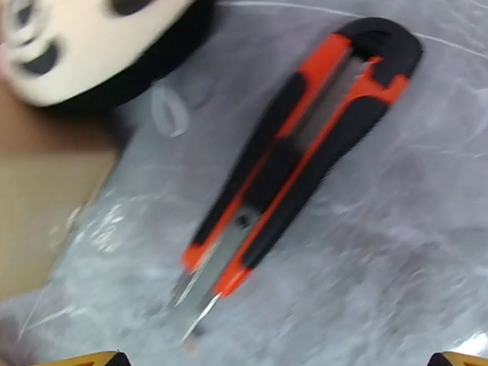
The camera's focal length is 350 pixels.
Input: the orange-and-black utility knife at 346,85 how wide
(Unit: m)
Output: Approximately 0.034 meters.
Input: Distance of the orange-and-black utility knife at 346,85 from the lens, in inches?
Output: Approximately 5.7 inches.
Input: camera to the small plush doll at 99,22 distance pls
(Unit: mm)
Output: Approximately 96 millimeters.
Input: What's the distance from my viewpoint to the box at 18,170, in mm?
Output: Approximately 111 millimeters.
